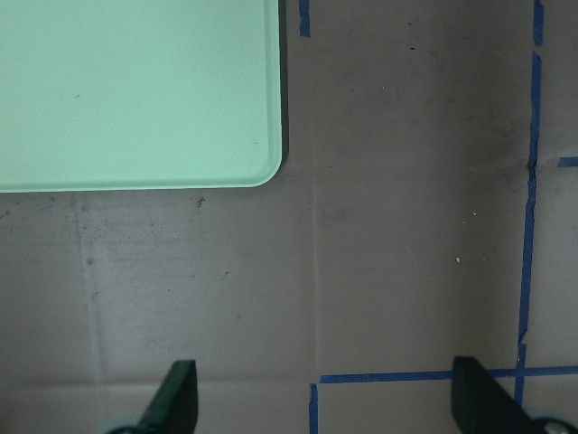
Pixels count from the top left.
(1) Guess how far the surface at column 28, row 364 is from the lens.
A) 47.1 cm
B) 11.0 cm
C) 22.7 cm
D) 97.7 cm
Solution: A
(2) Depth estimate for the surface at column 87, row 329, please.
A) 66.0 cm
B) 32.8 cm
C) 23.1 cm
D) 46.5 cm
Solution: D
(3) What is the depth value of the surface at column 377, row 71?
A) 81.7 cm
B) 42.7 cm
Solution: B
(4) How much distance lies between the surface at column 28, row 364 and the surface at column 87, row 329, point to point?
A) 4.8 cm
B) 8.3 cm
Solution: B
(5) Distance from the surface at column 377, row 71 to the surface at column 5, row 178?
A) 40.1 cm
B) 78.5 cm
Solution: A
